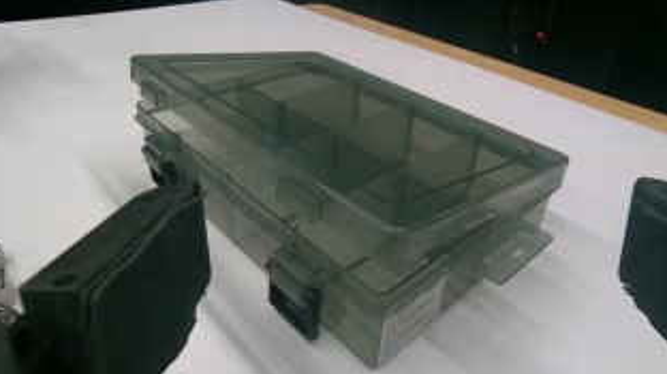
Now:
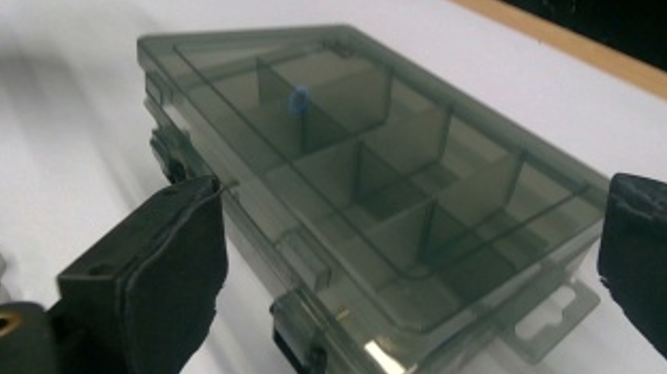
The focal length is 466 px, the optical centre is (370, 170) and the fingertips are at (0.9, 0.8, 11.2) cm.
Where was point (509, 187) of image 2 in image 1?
[471, 162]
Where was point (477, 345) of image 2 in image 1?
[452, 297]
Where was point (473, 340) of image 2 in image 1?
[448, 289]
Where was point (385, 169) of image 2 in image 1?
[360, 153]
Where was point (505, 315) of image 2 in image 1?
[474, 255]
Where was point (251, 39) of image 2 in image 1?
[234, 59]
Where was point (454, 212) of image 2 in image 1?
[423, 179]
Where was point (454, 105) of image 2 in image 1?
[414, 107]
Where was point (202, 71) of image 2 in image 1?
[190, 83]
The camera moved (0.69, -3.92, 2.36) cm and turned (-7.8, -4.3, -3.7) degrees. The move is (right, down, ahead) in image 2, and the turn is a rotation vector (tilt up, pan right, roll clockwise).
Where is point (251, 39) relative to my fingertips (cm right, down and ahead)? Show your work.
Match in image 1: (234, 59)
Lens distortion: small
With the camera's turn undone = (234, 59) rotated by (7.8, 4.3, 3.7) degrees = (276, -16)
Parallax in y = -16 − 39 = -55 px
Pixels from centre = -16 − 170 = -186 px
Depth = (focal length × move down − pixels from centre × move ahead) / parallax = (466 × (-3.92) − (-186) × 2.36) / (-55) = (-1826.72 − (-438.96)) / (-55) = -1387.76 / (-55) = 25.2 cm
Right of the camera = (x − centre x) × depth / focal length = (251 − 370) × 25.2 / 466 = -6.4 cm
Down from the camera = (y − centre y) × depth / focal length = (39 − 170) × 25.2 / 466 = -7.1 cm
Offset = (right, down, depth) − fingertips = (-6.4, -7.1, 25.2) − (0.9, 0.8, 11.2) = (-7.3, -7.9, 14.0) cm
Would the fingertips close on that exact spot? no
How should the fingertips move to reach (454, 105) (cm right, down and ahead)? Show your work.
Match in image 1: (414, 107)
Lens distortion: small
With the camera's turn undone = (414, 107) rotated by (7.8, 4.3, 3.7) degrees = (458, 44)
Parallax in y = 44 − 105 = -61 px
Pixels from centre = 44 − 170 = -126 px
Depth = (focal length × move down − pixels from centre × move ahead) / parallax = (466 × (-3.92) − (-126) × 2.36) / (-61) = (-1826.72 − (-297.36)) / (-61) = -1529.36 / (-61) = 25.1 cm
Right of the camera = (x − centre x) × depth / focal length = (454 − 370) × 25.1 / 466 = 4.5 cm
Down from the camera = (y − centre y) × depth / focal length = (105 − 170) × 25.1 / 466 = -3.5 cm
Offset = (right, down, depth) − fingertips = (4.5, -3.5, 25.1) − (0.9, 0.8, 11.2) = (3.6, -4.3, 13.9) cm
Would the fingertips close on that exact spot? no
